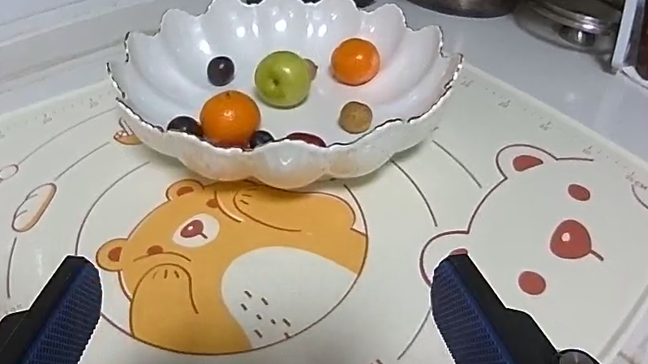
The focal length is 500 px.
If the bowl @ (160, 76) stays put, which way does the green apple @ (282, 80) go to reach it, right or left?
left
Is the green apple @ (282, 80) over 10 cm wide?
no
